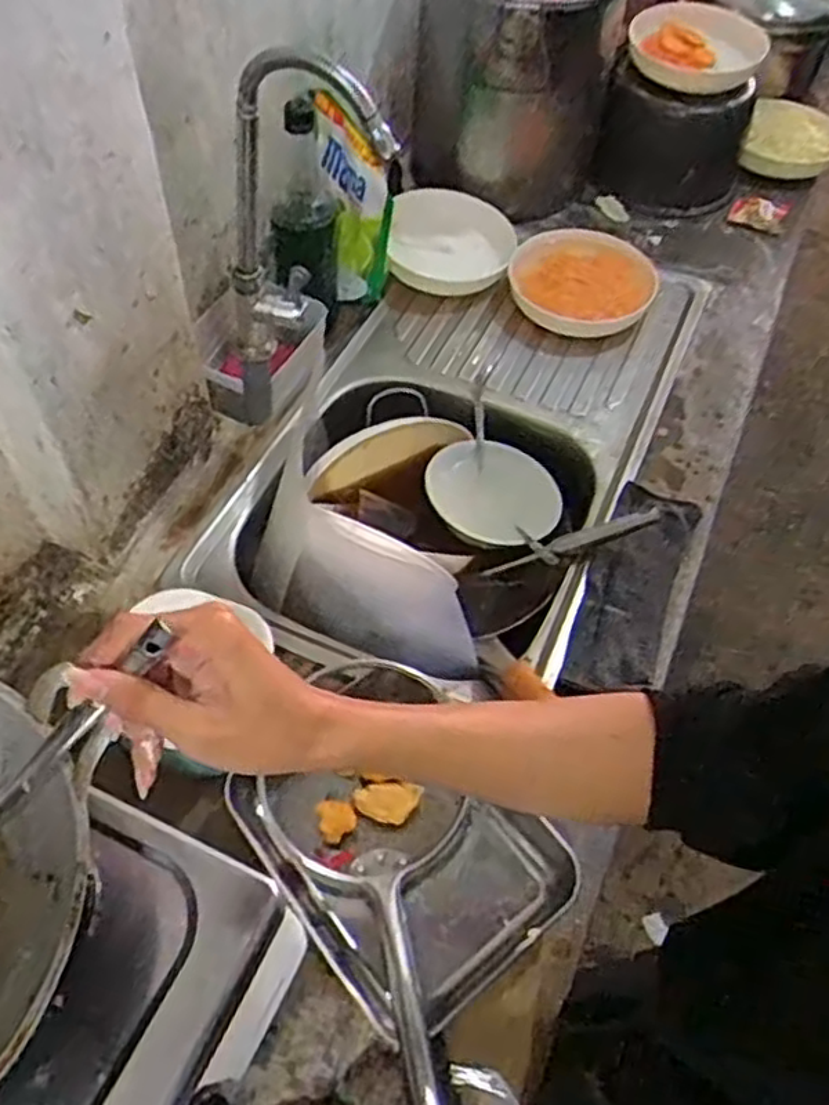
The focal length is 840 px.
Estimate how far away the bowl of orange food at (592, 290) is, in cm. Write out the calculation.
Edges: (508, 283), (659, 283)
Actual size ≈ 19.1 cm
Apparent size = 659 − 508 = 151 px
Depth = focal length × actual size / apparent size = 840 × 19.1 / 151 = 106.3 cm
